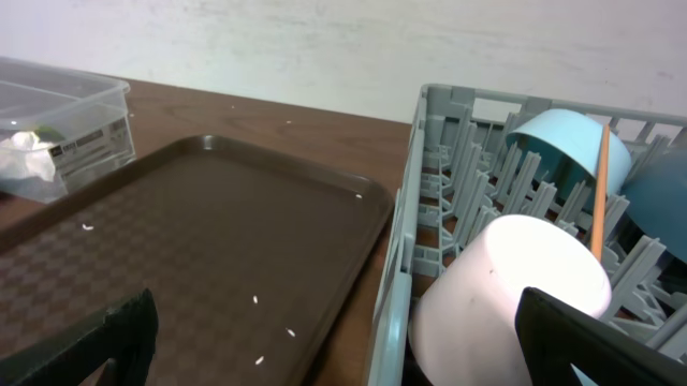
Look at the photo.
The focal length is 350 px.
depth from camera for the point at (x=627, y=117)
Looks like 423 millimetres.
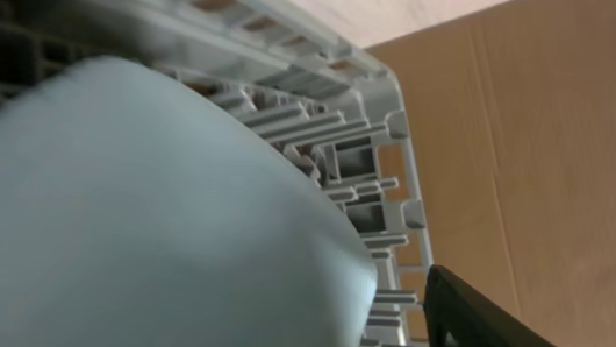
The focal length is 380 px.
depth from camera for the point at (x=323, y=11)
Looks like 406 millimetres.
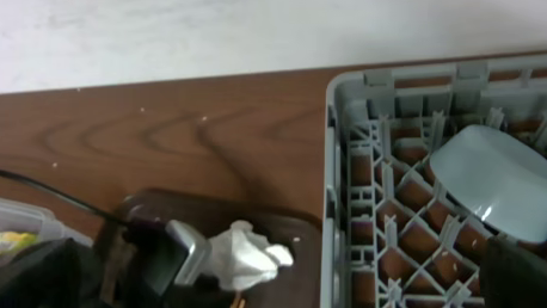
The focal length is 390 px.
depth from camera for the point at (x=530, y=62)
Looks like 368 millimetres.
